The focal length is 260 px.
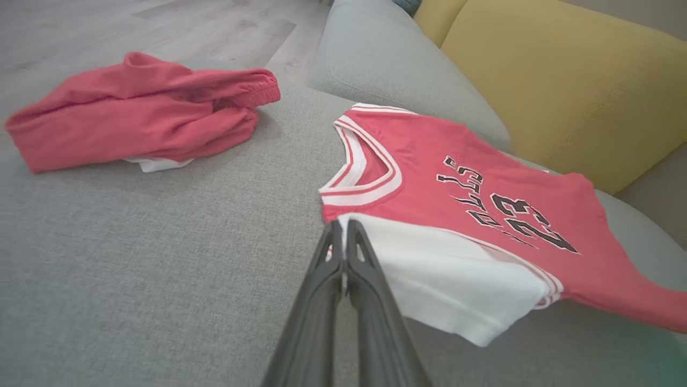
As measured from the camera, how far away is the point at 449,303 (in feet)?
0.41

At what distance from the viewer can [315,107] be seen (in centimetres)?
37.0

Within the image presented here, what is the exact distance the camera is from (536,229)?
29.9 cm

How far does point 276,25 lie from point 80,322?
2.23m

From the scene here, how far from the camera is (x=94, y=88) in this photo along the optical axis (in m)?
0.18

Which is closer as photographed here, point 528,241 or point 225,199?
point 225,199

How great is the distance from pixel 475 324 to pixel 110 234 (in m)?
0.23

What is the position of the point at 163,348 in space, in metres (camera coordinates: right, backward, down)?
(-0.103, -0.145, 0.081)

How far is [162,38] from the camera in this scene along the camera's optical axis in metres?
1.18

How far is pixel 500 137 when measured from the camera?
0.69 metres

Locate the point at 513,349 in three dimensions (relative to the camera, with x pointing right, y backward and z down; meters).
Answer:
(0.138, -0.208, 0.118)

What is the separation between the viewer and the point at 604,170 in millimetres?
649

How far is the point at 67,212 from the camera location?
0.17m

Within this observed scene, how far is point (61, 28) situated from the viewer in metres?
0.99

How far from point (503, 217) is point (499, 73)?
2.768ft

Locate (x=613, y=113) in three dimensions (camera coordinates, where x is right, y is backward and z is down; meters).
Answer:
(0.602, -0.556, -0.207)

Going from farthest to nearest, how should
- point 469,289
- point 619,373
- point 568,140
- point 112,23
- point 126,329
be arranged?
point 112,23, point 568,140, point 619,373, point 126,329, point 469,289

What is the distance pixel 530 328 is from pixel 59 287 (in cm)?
34.6

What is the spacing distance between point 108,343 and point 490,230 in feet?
1.01

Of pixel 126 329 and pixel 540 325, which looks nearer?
pixel 126 329

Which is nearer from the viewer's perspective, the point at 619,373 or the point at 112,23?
the point at 619,373

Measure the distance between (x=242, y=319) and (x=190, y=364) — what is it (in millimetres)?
35

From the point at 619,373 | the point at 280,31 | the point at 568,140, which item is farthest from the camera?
the point at 280,31
